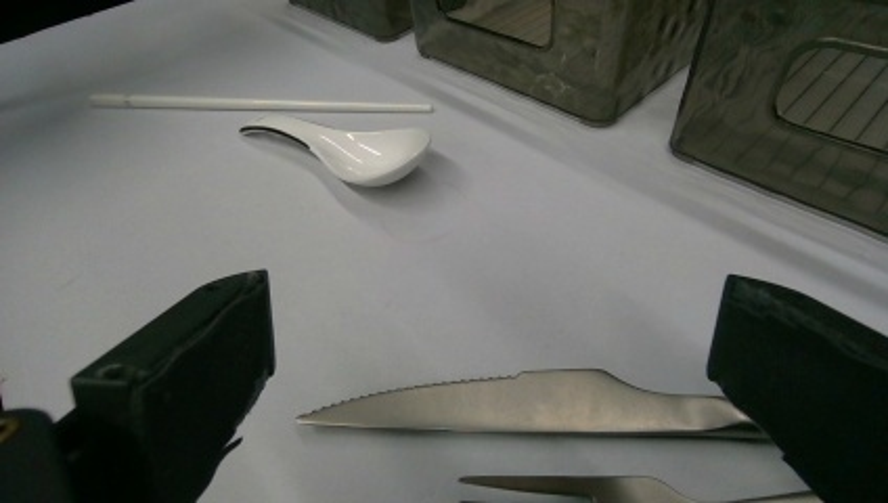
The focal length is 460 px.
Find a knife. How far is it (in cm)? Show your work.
Position in the image: (572, 403)
Edge pixels: (531, 433), (533, 372)
Apparent size = √((533 − 531)² + (433 − 372)²) = 61 px
True size ≈ 1.9 cm
Distance = focal length × true size / apparent size = 460 × 1.9 / 61 = 14.3 cm
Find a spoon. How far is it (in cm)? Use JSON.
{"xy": [371, 158], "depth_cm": 21.4}
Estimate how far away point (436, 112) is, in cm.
25.7
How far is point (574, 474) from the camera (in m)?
0.13
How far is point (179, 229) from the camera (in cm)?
21.9
